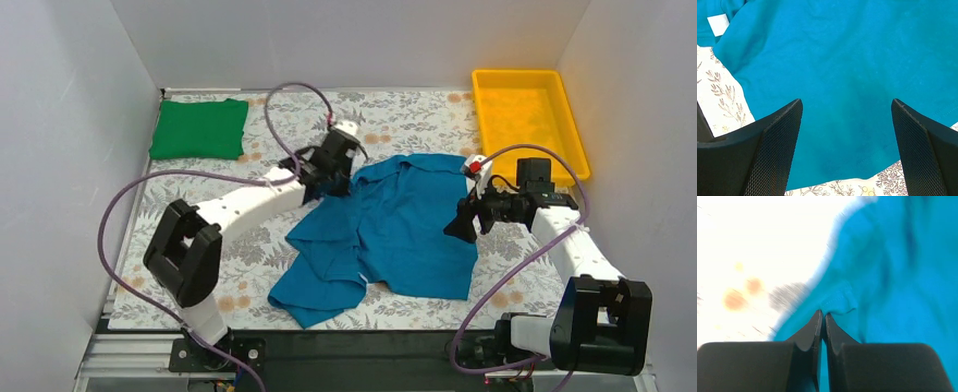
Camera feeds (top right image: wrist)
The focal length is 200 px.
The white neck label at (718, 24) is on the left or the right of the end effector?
left
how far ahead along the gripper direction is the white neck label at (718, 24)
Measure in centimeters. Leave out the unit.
15.0
